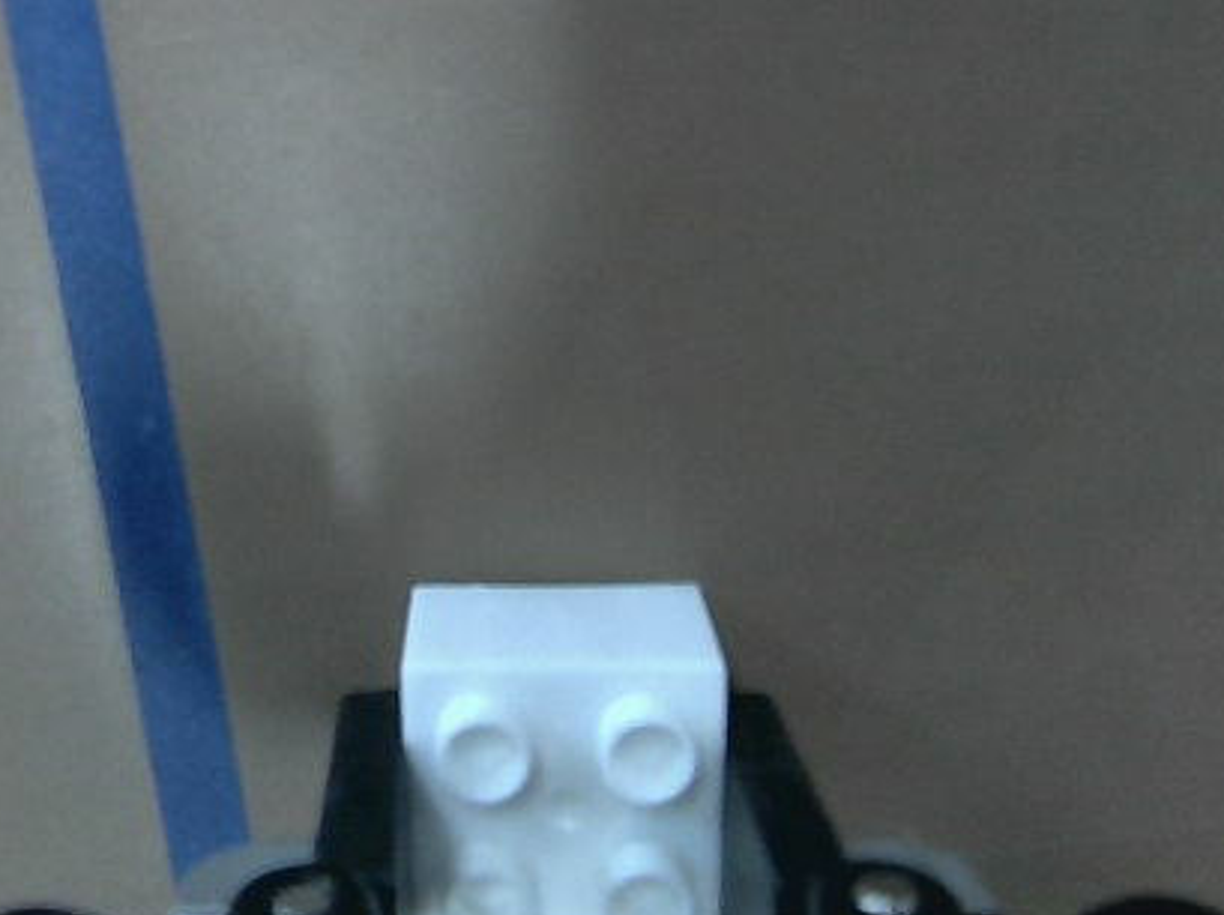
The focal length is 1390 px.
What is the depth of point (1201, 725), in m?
0.158
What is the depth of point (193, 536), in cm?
16.0
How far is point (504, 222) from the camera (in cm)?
15.2
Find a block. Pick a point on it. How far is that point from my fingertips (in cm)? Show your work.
Where the fingertips would meet: pixel (570, 763), depth ≈ 16.0 cm
Block: pixel (564, 707), depth ≈ 13.8 cm
Forward = object depth − fingertip depth = 13.8 − 16.0 = -2.2 cm
Right of the fingertips ≈ -0.2 cm
Down from the fingertips ≈ -1.3 cm
Total distance = √(forward² + right² + down²) = √((-2.2)² + (-0.2)² + (-1.3)²) = 2.6 cm
